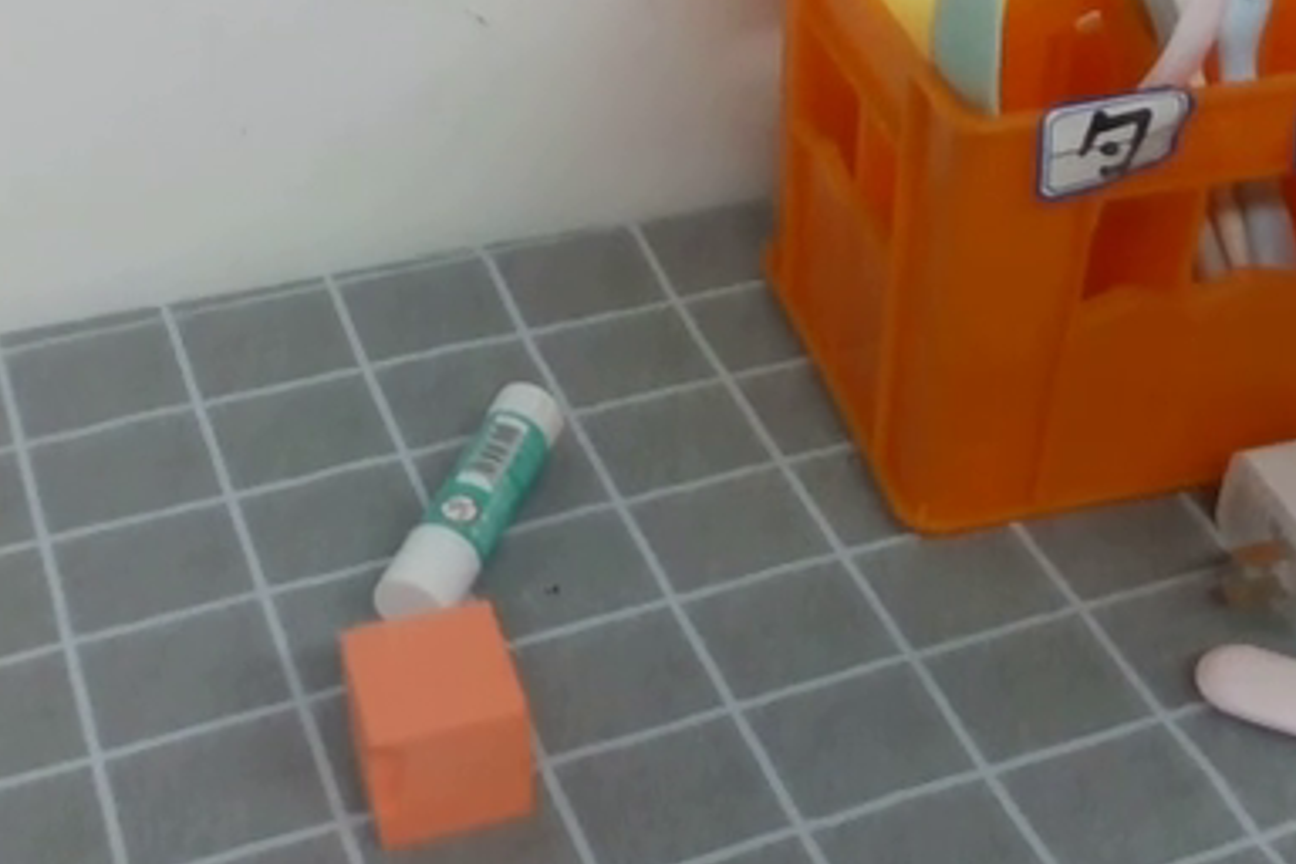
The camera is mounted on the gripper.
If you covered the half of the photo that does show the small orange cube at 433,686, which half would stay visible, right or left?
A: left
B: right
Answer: B
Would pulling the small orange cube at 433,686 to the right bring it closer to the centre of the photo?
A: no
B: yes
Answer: B
